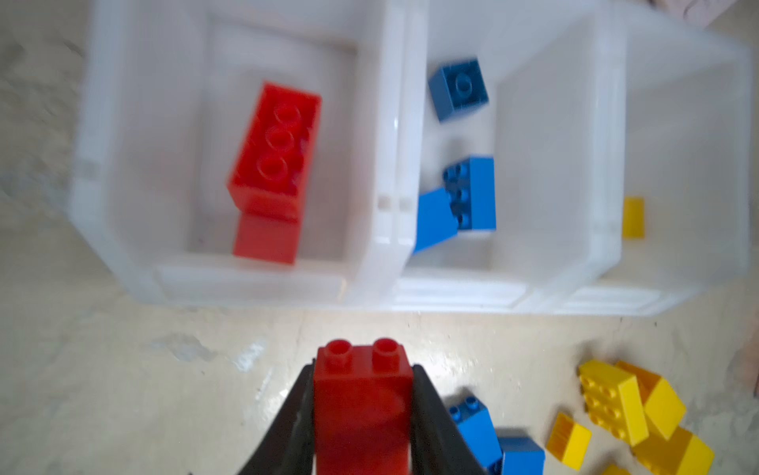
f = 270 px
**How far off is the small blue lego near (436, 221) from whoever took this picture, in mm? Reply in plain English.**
The small blue lego near (436, 221) lies at roughly 171 millimeters from the camera.

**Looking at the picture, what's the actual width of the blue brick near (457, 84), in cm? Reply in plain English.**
To fit around the blue brick near (457, 84), the fingers should spread 3.9 centimeters.

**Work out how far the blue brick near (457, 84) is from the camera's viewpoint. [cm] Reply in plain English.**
The blue brick near (457, 84) lies at roughly 19.0 centimeters from the camera.

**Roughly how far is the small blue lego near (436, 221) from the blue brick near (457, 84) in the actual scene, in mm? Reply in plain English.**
From the small blue lego near (436, 221) to the blue brick near (457, 84) it is 96 millimeters.

